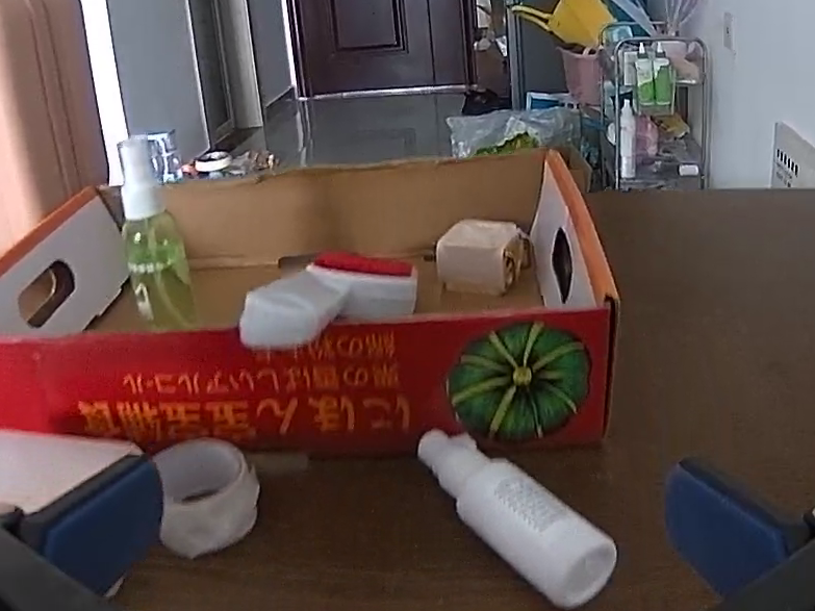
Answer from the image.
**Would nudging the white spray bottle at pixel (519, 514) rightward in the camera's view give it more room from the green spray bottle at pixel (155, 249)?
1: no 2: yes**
2

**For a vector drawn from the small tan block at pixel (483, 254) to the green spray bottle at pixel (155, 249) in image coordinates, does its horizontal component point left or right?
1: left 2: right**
1

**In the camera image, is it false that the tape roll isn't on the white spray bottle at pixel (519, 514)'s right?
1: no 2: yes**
1

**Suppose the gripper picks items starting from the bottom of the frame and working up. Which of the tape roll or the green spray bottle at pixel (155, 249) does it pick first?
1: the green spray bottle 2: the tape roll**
2

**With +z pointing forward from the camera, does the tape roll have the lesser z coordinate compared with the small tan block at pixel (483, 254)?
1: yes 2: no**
1

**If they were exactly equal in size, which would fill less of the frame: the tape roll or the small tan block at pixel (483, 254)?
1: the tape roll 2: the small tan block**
2

